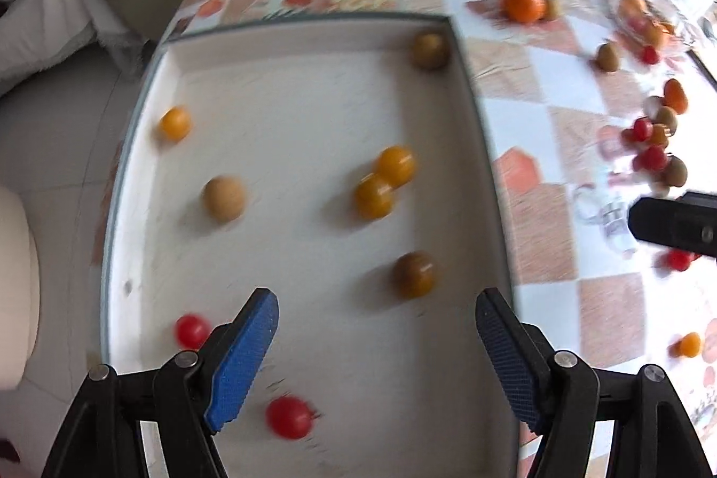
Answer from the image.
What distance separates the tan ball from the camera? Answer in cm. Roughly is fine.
16
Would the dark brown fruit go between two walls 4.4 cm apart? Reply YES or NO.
YES
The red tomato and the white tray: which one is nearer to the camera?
red tomato
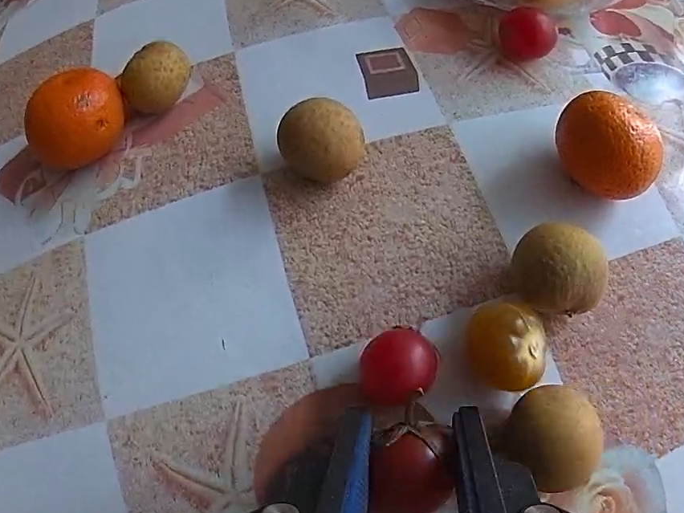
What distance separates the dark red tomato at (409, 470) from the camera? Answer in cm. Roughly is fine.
12
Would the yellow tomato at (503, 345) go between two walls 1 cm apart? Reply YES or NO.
NO
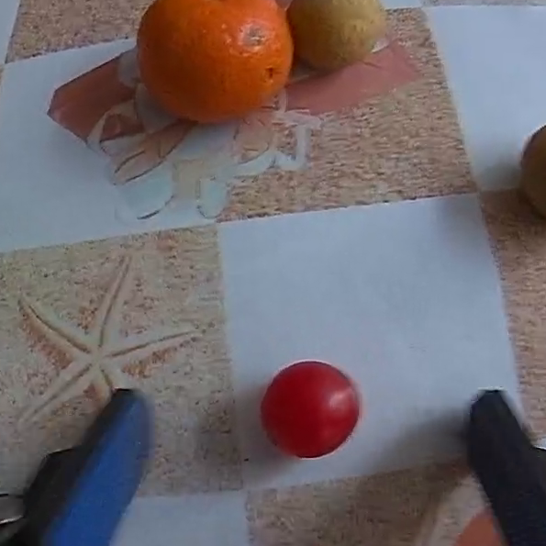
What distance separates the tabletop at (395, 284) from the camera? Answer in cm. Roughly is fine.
13
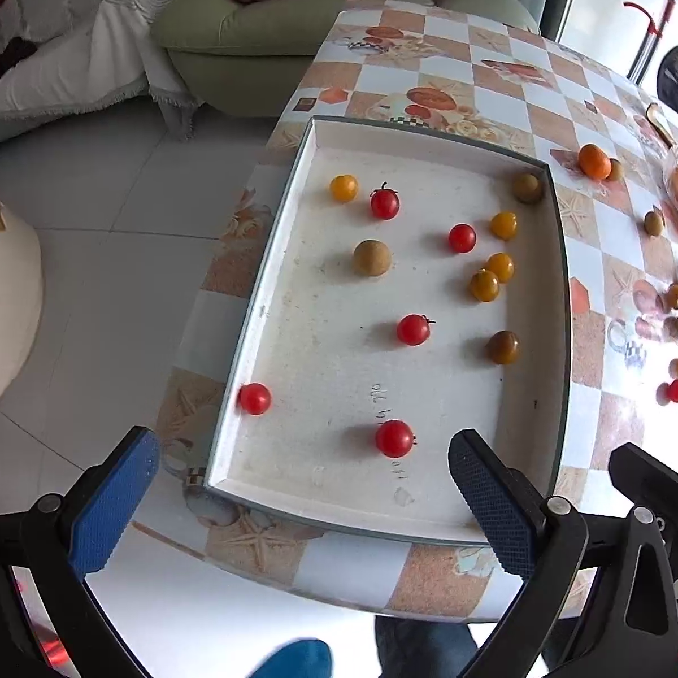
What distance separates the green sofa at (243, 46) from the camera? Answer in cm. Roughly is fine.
64
